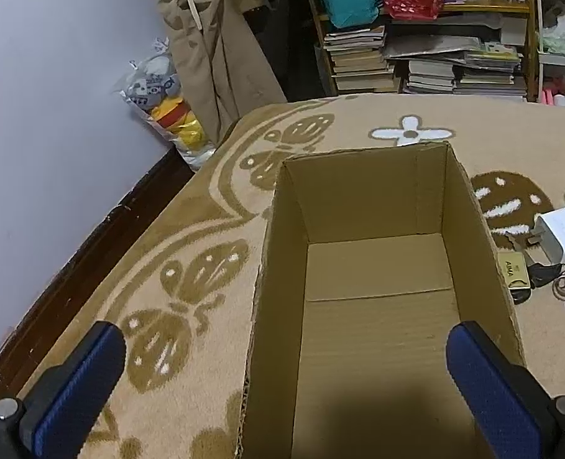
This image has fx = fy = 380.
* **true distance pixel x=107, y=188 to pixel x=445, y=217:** 114.5 centimeters
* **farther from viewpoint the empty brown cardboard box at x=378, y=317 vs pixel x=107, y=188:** pixel x=107, y=188
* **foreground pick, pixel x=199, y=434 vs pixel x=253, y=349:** pixel x=253, y=349
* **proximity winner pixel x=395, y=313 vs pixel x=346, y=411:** pixel x=346, y=411
